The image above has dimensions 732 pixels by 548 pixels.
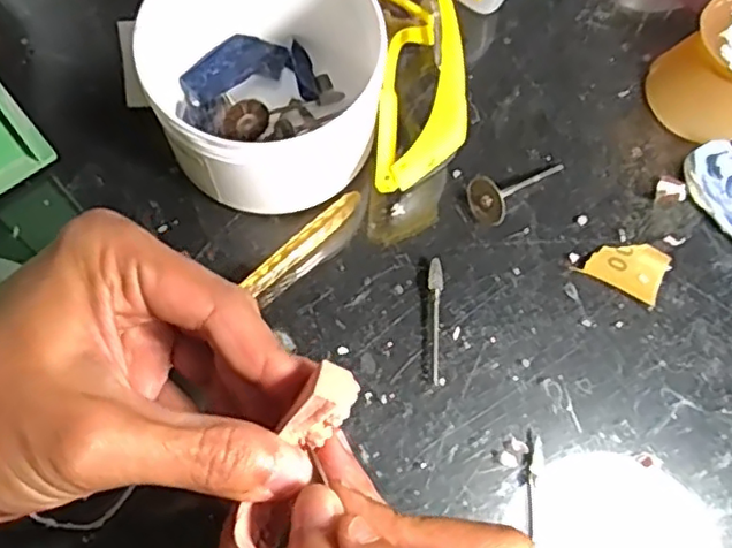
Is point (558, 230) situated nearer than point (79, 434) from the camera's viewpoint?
No

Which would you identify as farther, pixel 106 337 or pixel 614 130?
pixel 614 130

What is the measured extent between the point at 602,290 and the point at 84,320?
20.8cm

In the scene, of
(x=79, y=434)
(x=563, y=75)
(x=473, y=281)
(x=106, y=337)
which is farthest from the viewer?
(x=563, y=75)

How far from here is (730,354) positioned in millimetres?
293

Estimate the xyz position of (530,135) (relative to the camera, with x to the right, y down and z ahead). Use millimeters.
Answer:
(75, -63, 321)

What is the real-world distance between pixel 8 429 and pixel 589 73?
0.937 feet

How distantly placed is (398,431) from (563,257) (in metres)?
0.104

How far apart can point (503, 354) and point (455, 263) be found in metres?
0.044

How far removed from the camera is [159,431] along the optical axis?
0.185 meters

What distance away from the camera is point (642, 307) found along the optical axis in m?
0.297

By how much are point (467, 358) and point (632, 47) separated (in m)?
0.177

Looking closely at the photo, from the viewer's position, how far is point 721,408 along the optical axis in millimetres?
284

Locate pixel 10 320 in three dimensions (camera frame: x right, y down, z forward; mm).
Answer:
(-98, 13, 190)

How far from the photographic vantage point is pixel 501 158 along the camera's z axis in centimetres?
31.7

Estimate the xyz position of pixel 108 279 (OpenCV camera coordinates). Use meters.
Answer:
(-0.076, 0.002, 0.204)

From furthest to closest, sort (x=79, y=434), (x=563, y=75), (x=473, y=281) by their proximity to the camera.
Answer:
(x=563, y=75) → (x=473, y=281) → (x=79, y=434)

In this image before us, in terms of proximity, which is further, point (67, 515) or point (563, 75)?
point (563, 75)

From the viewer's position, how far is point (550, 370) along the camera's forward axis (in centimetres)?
28.6

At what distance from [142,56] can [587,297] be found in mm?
204

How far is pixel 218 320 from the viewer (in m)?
0.207

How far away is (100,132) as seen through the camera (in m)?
0.319

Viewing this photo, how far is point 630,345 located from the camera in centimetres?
29.2
